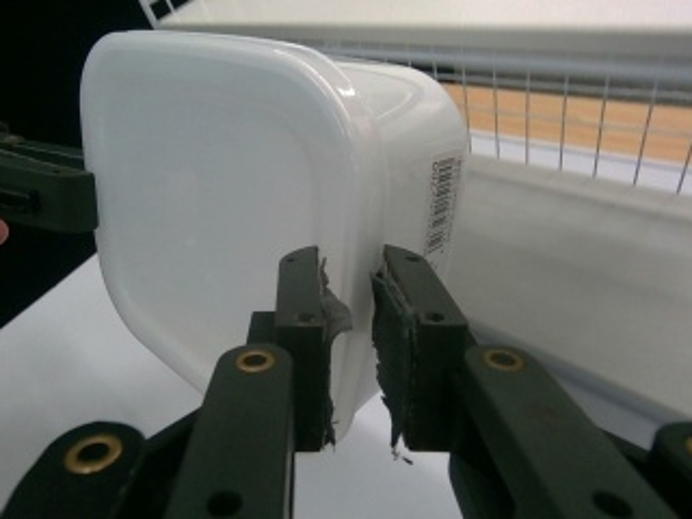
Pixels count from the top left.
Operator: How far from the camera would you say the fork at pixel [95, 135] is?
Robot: This image doesn't seem to have a fork in it.
Operator: From the camera, how far is the container at pixel [251, 184]?
Robot: 5.1 inches
Operator: Determine the distance from the spot at [567, 145] to the spot at [403, 241].
Robot: 13.7 inches
Operator: Taking 7.7 inches as the threshold, is the spot at [29, 340] beyond it from the camera?
Robot: yes
